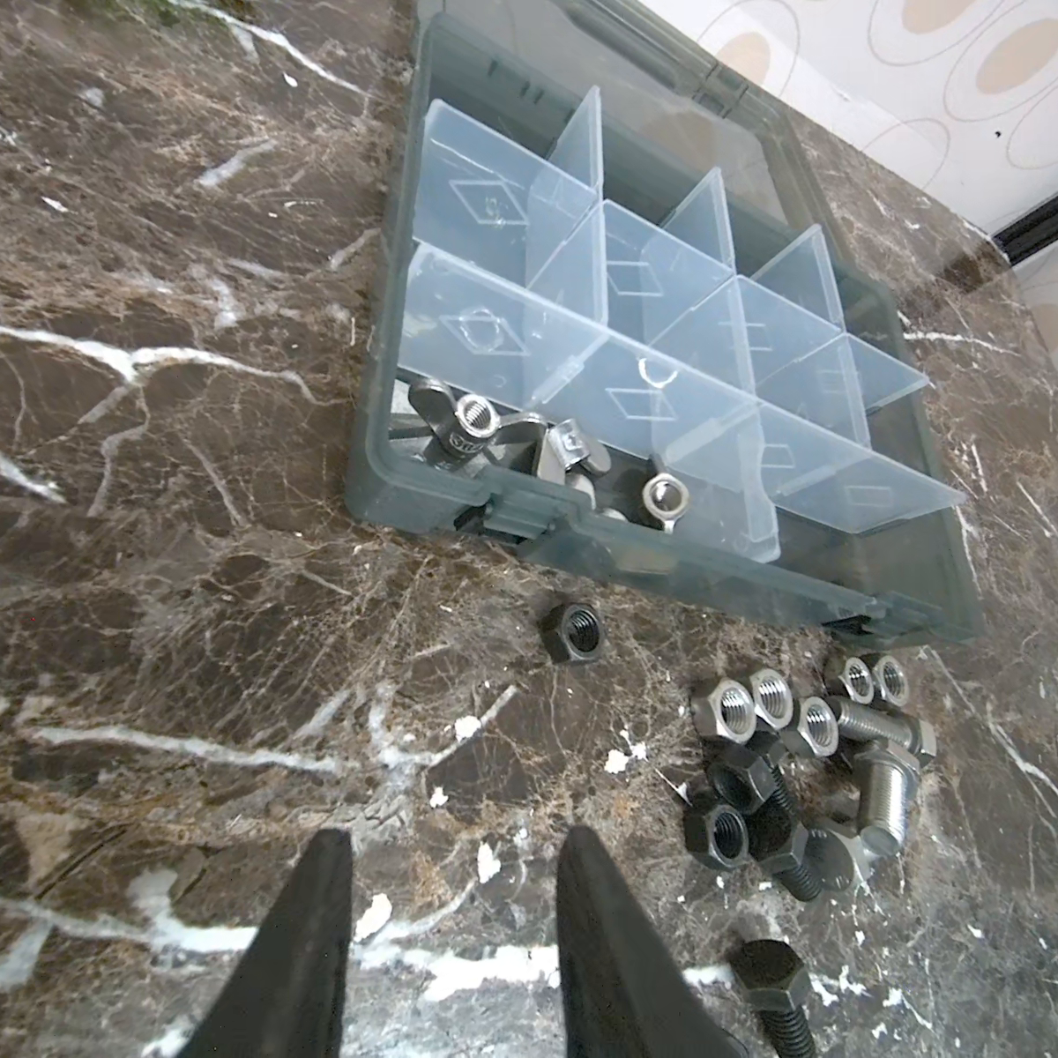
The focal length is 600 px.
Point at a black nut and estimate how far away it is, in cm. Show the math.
Pixel: (714, 828)
Opposite edges: (685, 812), (745, 855)
Size in pixels = √((745 − 685)² + (855 − 812)²) = 74 px
Physical size ≈ 2.6 cm
Distance = focal length × physical size ÷ size in pixels = 600 × 2.6 ÷ 74 = 21.1 cm
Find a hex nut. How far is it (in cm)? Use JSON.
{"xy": [726, 718], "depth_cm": 25.2}
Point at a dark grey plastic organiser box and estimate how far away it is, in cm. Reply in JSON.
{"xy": [508, 56], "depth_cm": 25.6}
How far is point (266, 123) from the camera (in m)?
0.248
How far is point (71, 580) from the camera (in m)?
0.166
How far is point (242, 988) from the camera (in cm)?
6.4
